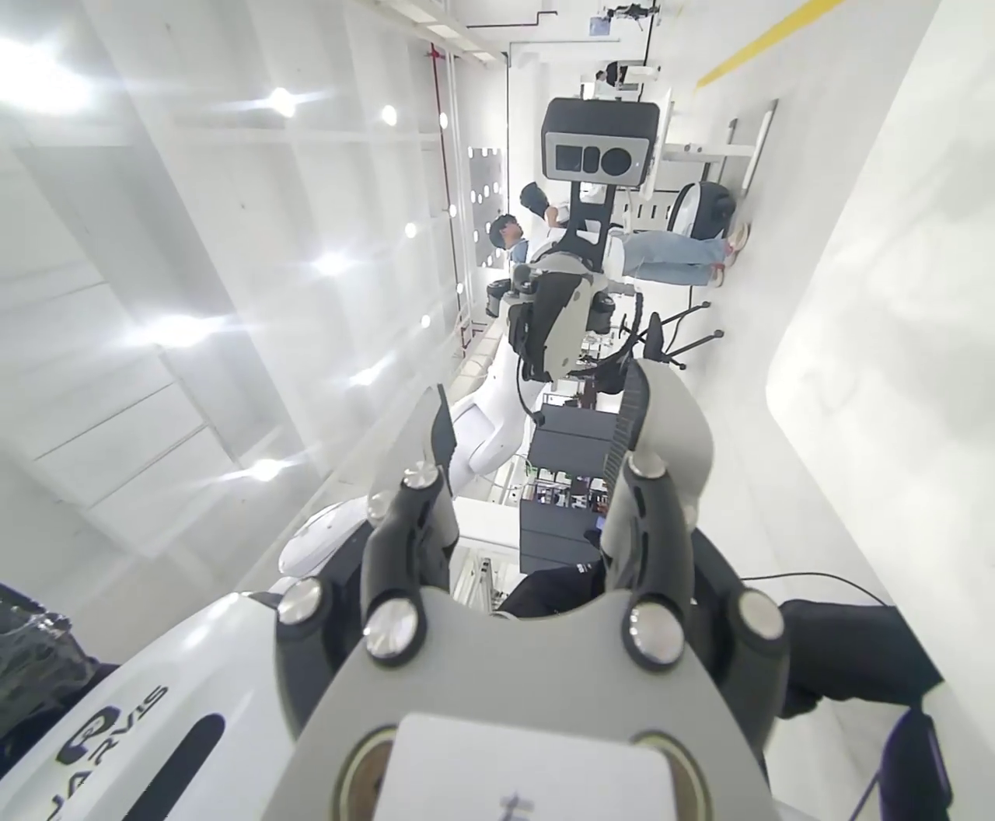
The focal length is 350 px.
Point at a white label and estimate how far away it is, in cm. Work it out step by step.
Location: (451, 768)
Edge pixels: (388, 767), (668, 767)
Size in pixels = 668 - 388 = 280 px
Actual size ≈ 3.5 cm
Distance from the camera = focal length · actual size / size in pixels = 350 · 3.5 / 280 = 4.4 cm
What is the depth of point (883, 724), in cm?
88.5
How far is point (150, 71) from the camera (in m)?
2.747
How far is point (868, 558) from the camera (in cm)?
23.7
